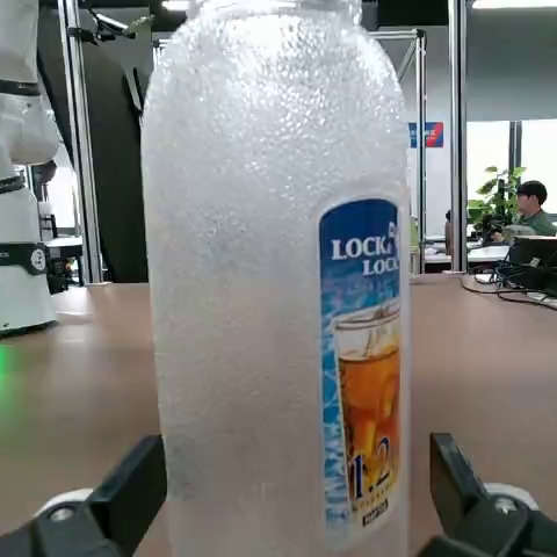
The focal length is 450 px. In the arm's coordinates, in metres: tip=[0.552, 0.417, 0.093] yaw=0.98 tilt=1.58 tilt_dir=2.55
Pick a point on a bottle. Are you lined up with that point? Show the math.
Bottle: at (279, 279)
Where the gripper would land, going straight down: below the picture
Offset right in the picture ≈ -0.002 m
Offset up in the picture ≈ -0.029 m (measured in the arm's xy plane; from this camera angle, the point appears above the landing spot)
Picture right, in the arm's axes = (cos(yaw), sin(yaw)) = (cos(0.98), sin(0.98)) = (0.557, 0.830)
Picture up, in the arm's axes = (-sin(yaw), cos(yaw)) = (-0.830, 0.557)
Move = offset right × picture right + offset up × picture up = -0.002 × (0.557, 0.830) + (-0.029) × (-0.830, 0.557) = (0.023, -0.018) m
New position = tip + move = (0.552, 0.417) + (0.023, -0.018) = (0.575, 0.399) m
Length of the move = √(0.023² + (-0.018)²) = 0.029 m
Lined up (within 0.02 m)? 0.029 ≥ 0.02, so no
